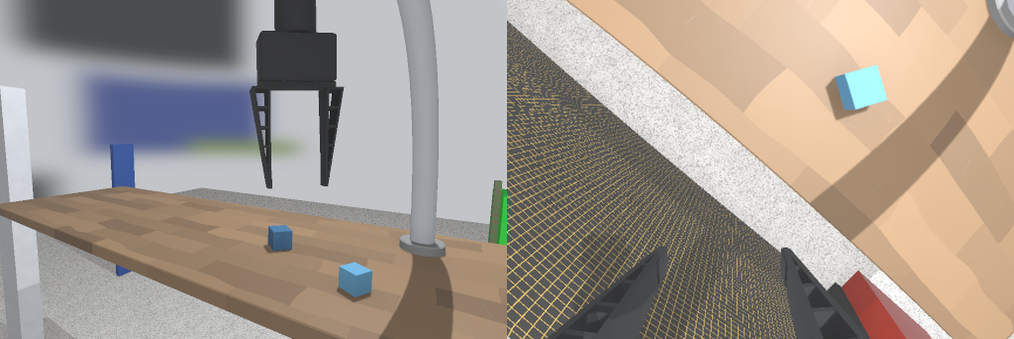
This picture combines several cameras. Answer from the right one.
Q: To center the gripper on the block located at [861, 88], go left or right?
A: right
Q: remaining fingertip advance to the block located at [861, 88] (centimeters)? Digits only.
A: 15.5
